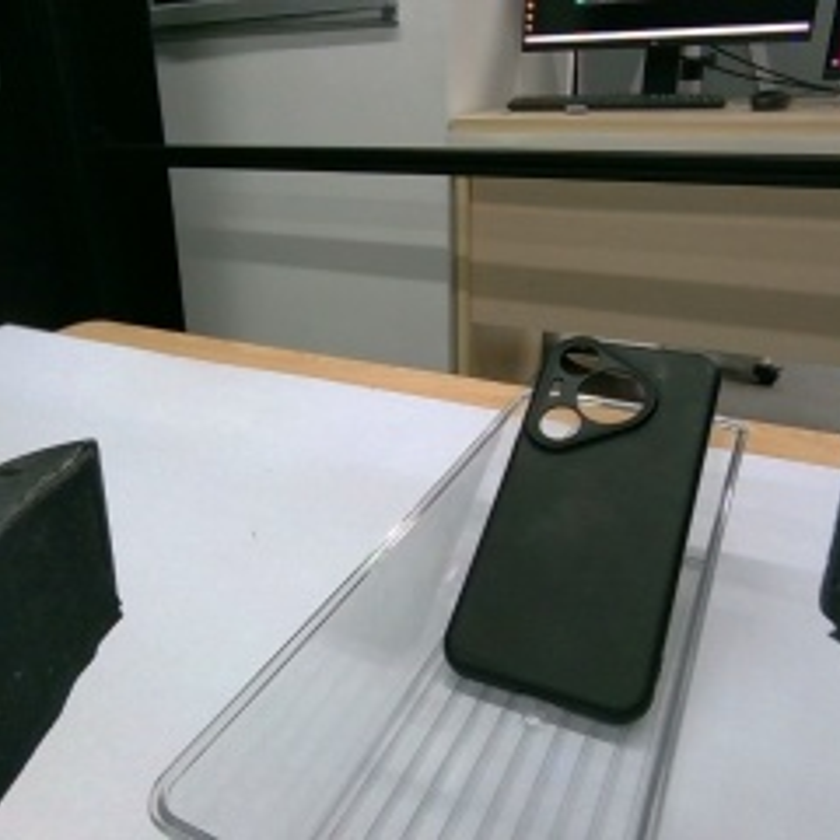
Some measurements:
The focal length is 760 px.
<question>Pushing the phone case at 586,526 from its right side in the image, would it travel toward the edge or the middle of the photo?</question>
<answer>The middle.</answer>
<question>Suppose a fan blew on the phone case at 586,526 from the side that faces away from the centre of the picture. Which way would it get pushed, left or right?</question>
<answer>Left.</answer>
